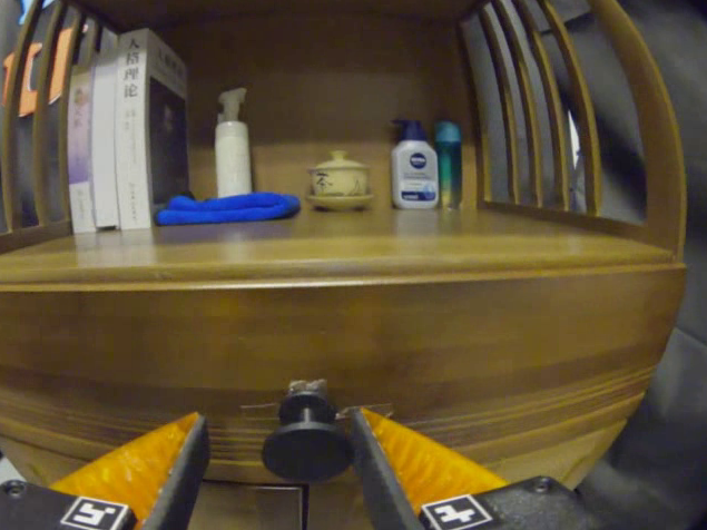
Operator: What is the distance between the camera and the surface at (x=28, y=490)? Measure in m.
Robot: 0.044 m
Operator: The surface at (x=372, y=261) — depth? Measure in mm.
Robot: 152 mm
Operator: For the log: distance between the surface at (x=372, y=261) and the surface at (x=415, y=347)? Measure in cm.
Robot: 4.8 cm
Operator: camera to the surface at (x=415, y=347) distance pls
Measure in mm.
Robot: 154 mm
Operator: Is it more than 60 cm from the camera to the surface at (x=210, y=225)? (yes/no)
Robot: No
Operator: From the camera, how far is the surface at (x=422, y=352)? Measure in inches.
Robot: 6.1 in
